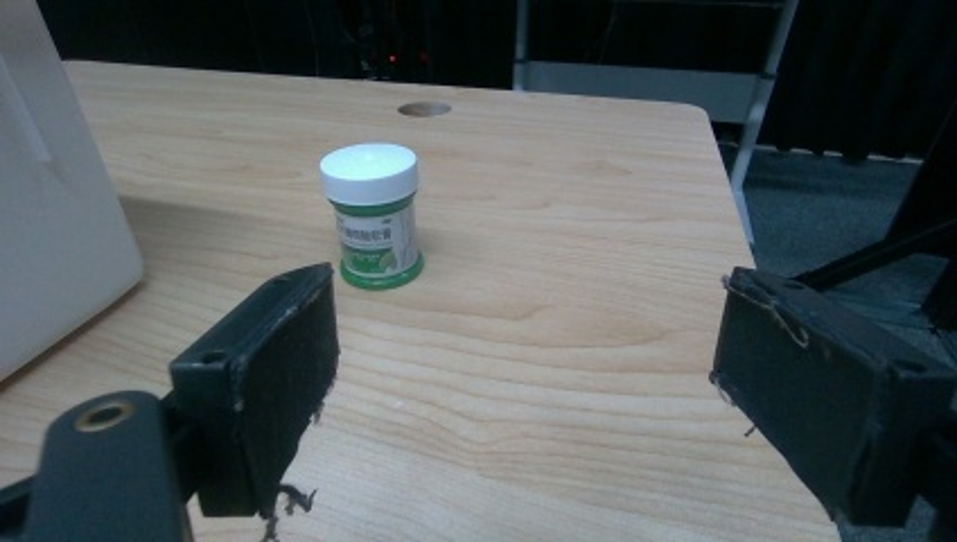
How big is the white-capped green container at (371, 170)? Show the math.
Physical size ~ 6.2 cm
Opposite edges: (366, 143), (376, 287)
Size in the image = sqrt((376 - 366)**2 + (287 - 143)**2) = 144 px
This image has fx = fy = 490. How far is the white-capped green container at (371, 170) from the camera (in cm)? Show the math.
Distance = focal length * physical size / size in the image = 490 * 6.2 / 144 = 21.1 cm
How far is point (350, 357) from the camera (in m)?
0.185
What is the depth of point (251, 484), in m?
0.065
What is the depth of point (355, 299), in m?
0.215
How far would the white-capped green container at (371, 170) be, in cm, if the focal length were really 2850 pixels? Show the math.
Distance = focal length * physical size / size in the image = 2850 * 6.2 / 144 = 122.7 cm
